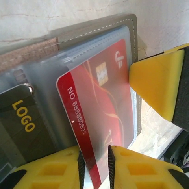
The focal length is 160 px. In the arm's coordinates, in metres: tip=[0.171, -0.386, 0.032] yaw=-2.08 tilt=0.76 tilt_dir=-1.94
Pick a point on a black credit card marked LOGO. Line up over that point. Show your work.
Black credit card marked LOGO: pixel (15, 121)
Where the gripper would land: (95, 152)
Gap right in the image ≈ -0.037 m
Gap up in the image ≈ 0.033 m
Image right, in the arm's axes = (cos(yaw), sin(yaw)) = (cos(-2.08), sin(-2.08)) = (-0.487, -0.873)
Image up, in the arm's axes = (-sin(yaw), cos(yaw)) = (0.873, -0.487)
Move = gap right · image right + gap up · image up = -0.037 · (-0.487, -0.873) + 0.033 · (0.873, -0.487) = (0.047, 0.016) m
Target = tip + move = (0.171, -0.386) + (0.047, 0.016) = (0.218, -0.370) m
Length of the move = √(0.047² + 0.016²) = 0.050 m
Lined up before moving (within 0.02 m)? 0.050 ≥ 0.02, so no
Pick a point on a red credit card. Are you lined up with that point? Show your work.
Red credit card: pixel (98, 102)
Where the gripper would land: (95, 152)
Gap right in the image ≈ 0.004 m
Gap up in the image ≈ 0.032 m
Image right, in the arm's axes = (cos(yaw), sin(yaw)) = (cos(-2.08), sin(-2.08)) = (-0.487, -0.873)
Image up, in the arm's axes = (-sin(yaw), cos(yaw)) = (0.873, -0.487)
Move = gap right · image right + gap up · image up = 0.004 · (-0.487, -0.873) + 0.032 · (0.873, -0.487) = (0.026, -0.019) m
Target = tip + move = (0.171, -0.386) + (0.026, -0.019) = (0.197, -0.405) m
Length of the move = √(0.026² + (-0.019)²) = 0.032 m
Lined up (within 0.02 m)? 0.032 ≥ 0.02, so no
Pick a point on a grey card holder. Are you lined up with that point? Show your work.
Grey card holder: pixel (90, 30)
Where the gripper would land: (95, 152)
Gap right in the image ≈ 0.007 m (as if seen from straight overhead; perspective puts the point's pixel left of the landing spot)
Gap up in the image ≈ 0.069 m
Image right, in the arm's axes = (cos(yaw), sin(yaw)) = (cos(-2.08), sin(-2.08)) = (-0.487, -0.873)
Image up, in the arm's axes = (-sin(yaw), cos(yaw)) = (0.873, -0.487)
Move = gap right · image right + gap up · image up = 0.007 · (-0.487, -0.873) + 0.069 · (0.873, -0.487) = (0.057, -0.040) m
Target = tip + move = (0.171, -0.386) + (0.057, -0.040) = (0.228, -0.426) m
Length of the move = √(0.057² + (-0.040)²) = 0.070 m
Lined up (within 0.02 m)? 0.070 ≥ 0.02, so no
